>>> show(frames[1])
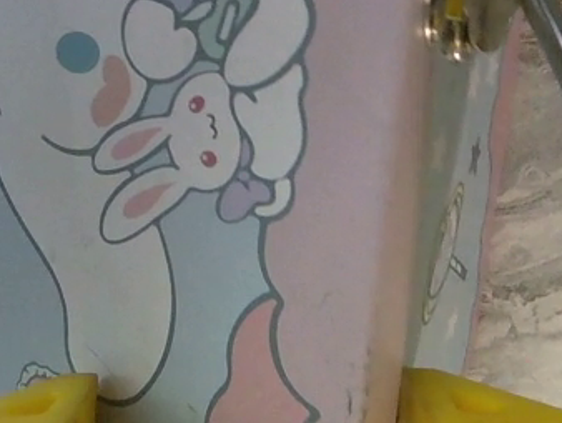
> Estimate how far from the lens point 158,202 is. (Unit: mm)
81
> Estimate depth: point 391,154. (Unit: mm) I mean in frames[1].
67
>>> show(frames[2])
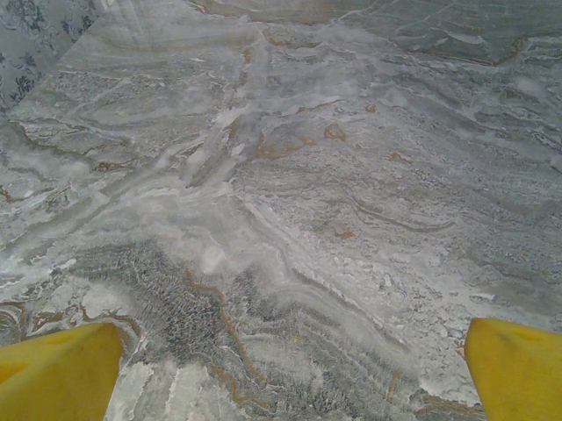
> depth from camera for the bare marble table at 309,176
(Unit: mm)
197
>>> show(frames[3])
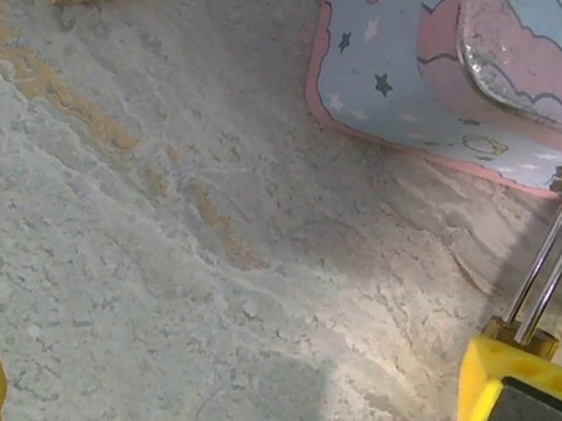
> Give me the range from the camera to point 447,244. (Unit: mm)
213
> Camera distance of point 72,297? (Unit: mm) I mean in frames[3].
157
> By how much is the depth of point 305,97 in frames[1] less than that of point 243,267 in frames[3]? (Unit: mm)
109
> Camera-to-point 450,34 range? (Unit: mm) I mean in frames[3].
126
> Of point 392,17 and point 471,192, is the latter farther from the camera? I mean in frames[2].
No.
